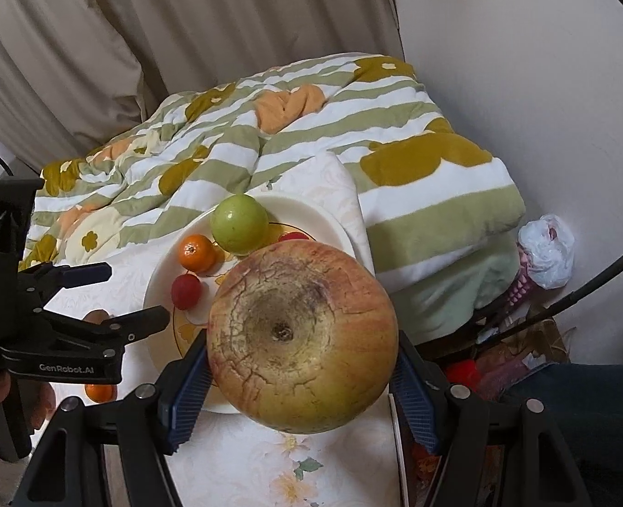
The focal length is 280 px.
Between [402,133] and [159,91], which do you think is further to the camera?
[159,91]

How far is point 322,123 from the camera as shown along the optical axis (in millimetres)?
692

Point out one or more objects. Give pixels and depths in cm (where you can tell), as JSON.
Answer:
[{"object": "large yellow-red apple", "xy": [302, 344], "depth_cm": 8.2}, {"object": "white plastic bag", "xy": [546, 252]}]

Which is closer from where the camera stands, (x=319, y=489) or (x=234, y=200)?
(x=319, y=489)

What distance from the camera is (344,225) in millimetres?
255

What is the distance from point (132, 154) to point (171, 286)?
87.8cm

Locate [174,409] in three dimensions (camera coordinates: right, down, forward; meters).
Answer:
(-0.039, 0.045, 0.066)

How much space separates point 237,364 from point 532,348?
0.742 metres

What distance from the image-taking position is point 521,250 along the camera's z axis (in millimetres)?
487

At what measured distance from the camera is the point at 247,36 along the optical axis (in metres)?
0.959

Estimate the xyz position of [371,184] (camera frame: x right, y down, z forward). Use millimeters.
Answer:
(98, -112, 445)

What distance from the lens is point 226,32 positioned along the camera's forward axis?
3.033 feet

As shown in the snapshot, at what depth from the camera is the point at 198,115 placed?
93.3 cm

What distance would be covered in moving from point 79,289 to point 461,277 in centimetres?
64.7

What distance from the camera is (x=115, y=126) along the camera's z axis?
1.065m

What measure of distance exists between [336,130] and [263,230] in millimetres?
511

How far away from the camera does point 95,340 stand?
12.2 centimetres
